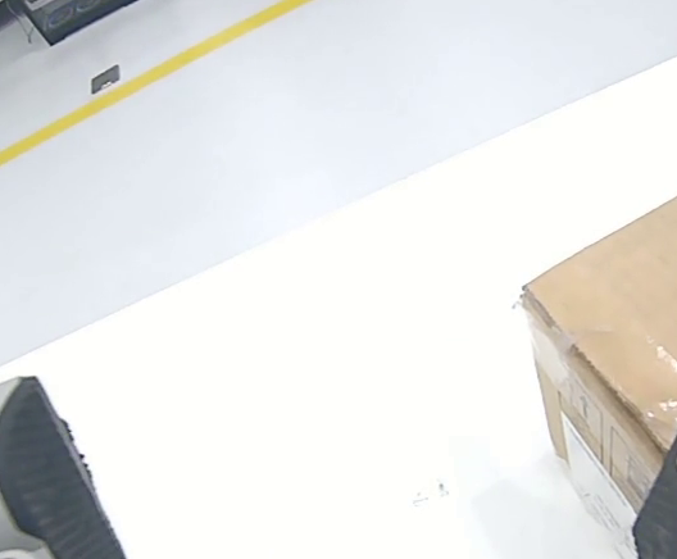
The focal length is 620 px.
Which one is less deep in the scene, pixel (201, 514) or pixel (676, 241)? Answer in a sentence. -> Pixel (201, 514) and pixel (676, 241) differ in depth, and the closer of them is pixel (676, 241).
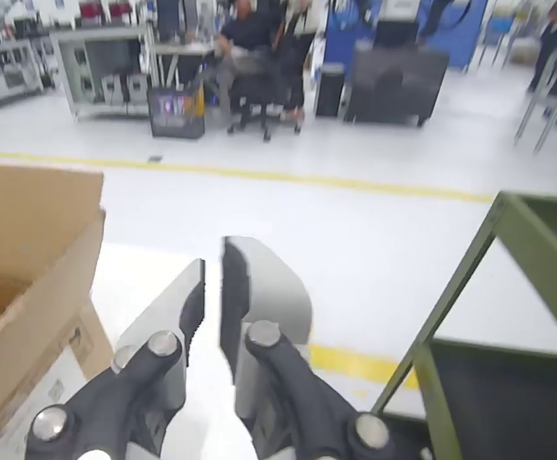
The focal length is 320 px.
Which one is less deep in the scene, pixel (183, 3) or pixel (357, 398)? Answer in a sentence. -> Pixel (183, 3) and pixel (357, 398) differ in depth, and the closer of them is pixel (357, 398).
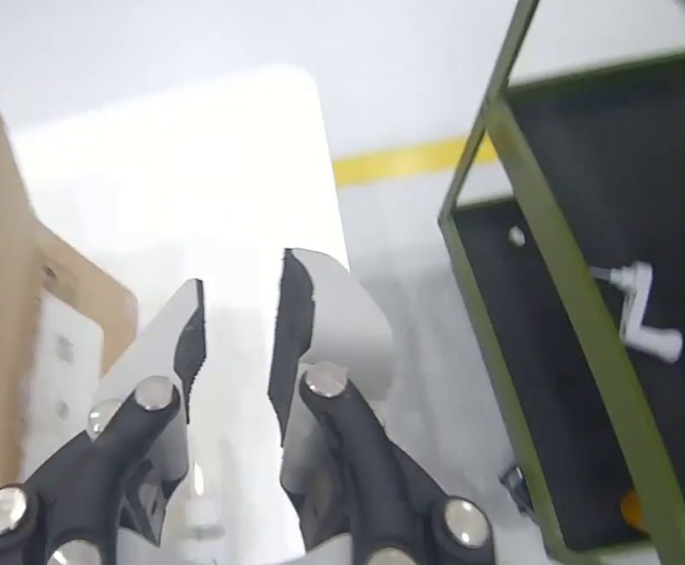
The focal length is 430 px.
Which one is less deep in the scene, pixel (418, 402) or the green cart at pixel (490, 129)? Answer in a sentence. -> Pixel (418, 402) and the green cart at pixel (490, 129) differ in depth, and the closer of them is the green cart at pixel (490, 129).
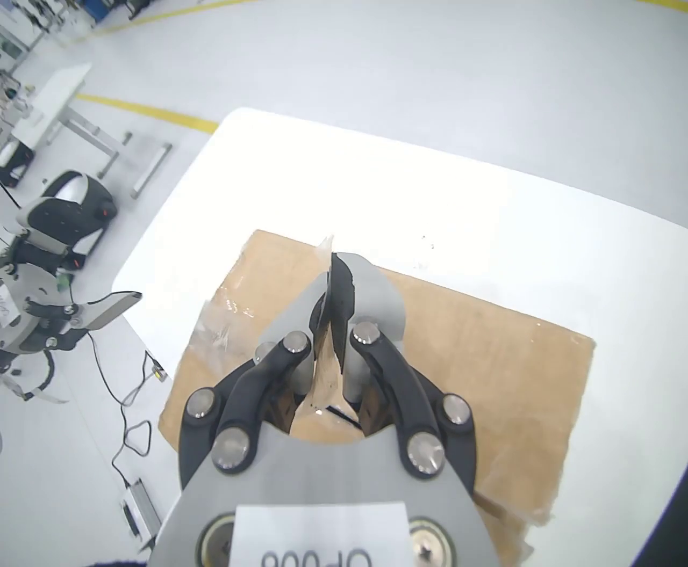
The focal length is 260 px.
Which one is less deep in the scene, the closed brown cardboard box at pixel (484, 365) or pixel (274, 371)? Answer in a sentence. -> The closed brown cardboard box at pixel (484, 365) and pixel (274, 371) differ in depth, and the closer of them is pixel (274, 371).
